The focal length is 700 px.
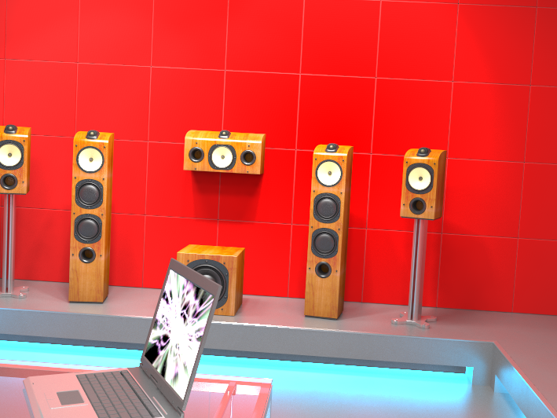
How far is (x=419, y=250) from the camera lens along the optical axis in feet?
13.5

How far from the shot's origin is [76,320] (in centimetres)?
403

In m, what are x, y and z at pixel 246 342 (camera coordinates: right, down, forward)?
(-0.18, 0.76, 3.96)

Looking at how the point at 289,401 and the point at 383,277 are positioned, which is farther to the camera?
the point at 383,277

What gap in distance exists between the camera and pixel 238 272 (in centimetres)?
419

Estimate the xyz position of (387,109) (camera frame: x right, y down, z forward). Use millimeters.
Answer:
(719, -654, 4562)

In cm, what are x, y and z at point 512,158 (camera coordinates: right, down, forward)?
(153, -33, 452)

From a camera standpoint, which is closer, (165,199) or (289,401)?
(289,401)

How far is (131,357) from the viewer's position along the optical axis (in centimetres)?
408

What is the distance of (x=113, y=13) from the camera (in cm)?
466

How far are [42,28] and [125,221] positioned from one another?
4.61 feet

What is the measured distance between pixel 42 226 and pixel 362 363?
7.75 feet

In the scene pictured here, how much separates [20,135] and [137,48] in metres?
0.98

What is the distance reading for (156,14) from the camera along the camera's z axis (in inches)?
182

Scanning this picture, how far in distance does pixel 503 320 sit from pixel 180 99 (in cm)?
254

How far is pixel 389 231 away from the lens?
463cm

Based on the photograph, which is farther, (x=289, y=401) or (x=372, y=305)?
(x=372, y=305)

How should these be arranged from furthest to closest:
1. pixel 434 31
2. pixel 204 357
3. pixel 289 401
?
pixel 434 31 > pixel 204 357 > pixel 289 401

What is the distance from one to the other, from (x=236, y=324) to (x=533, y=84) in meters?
2.45

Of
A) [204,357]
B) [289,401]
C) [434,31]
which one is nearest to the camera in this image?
[289,401]

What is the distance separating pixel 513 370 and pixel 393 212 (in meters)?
1.49

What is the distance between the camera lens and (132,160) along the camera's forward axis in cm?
473

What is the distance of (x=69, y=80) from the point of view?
4.72 metres
